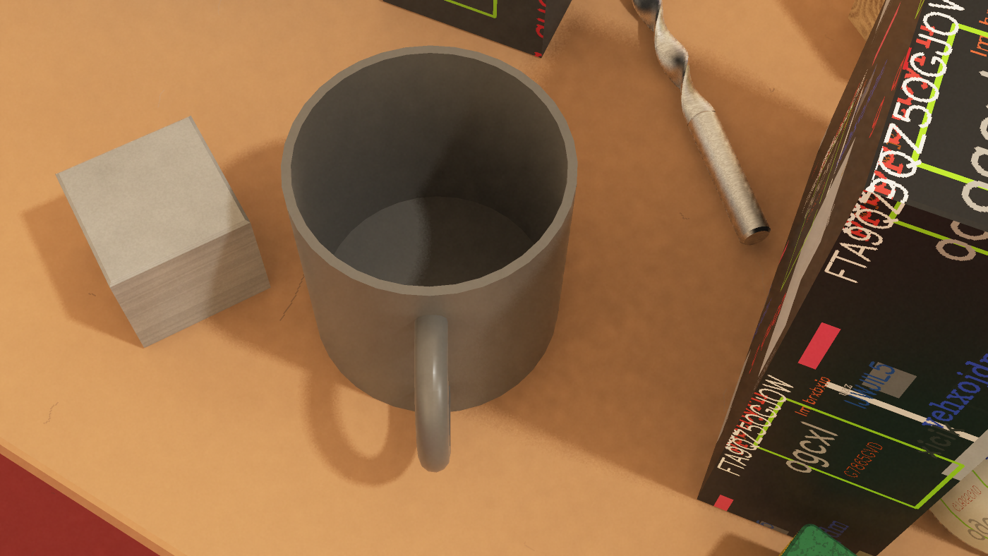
How far would I have to move to get from the mug at [432, 213] to point [941, 159] in a straight line? Report lengths in inches. No need to be exact. Reply in plain English.
=> About 10 in.
How far would I have to move to get from point [856, 163] to the block at [166, 230] in a straight line? Report lengths in inches. No need to be exact. Reply in plain English.
=> About 9 in.
How far would I have to move to get from point [101, 179] to point [370, 354] in a straight line? Report lengths in inches. No need to be exact. Reply in plain English.
=> About 4 in.
How far would I have to move to get from point [546, 505] to point [399, 150] in a straight line? Report lengths in inches. No need to be exact. Reply in plain English.
=> About 5 in.
depth of the mug at [432, 213]
Report lengths in inches. No need to be exact. Reply in plain English.
=> It's 18 in away.
Less than 30 in between the lens and the block at [166, 230]?
=> yes
Which is the more distant of point [370, 354] and point [941, 159]? Reply in plain English.
=> Point [370, 354] is the farther one.
